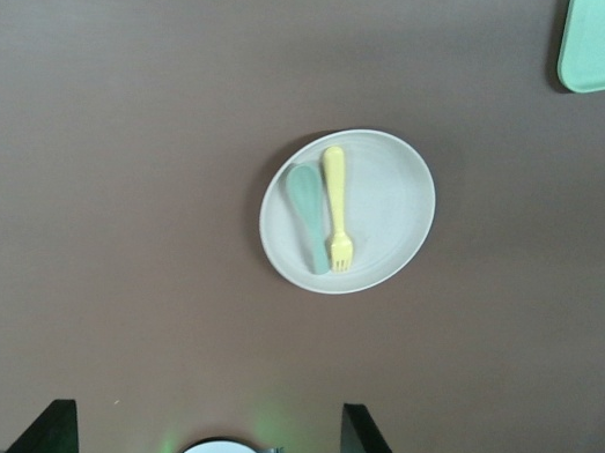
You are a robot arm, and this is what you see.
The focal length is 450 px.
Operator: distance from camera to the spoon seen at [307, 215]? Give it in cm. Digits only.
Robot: 51
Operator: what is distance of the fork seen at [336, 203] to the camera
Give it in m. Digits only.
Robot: 0.51
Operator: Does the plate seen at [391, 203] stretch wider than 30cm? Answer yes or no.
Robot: no
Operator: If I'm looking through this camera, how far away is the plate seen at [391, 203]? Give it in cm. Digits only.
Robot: 52
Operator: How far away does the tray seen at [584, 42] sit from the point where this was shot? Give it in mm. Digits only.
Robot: 450
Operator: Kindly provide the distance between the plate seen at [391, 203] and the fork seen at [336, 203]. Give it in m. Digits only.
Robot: 0.07
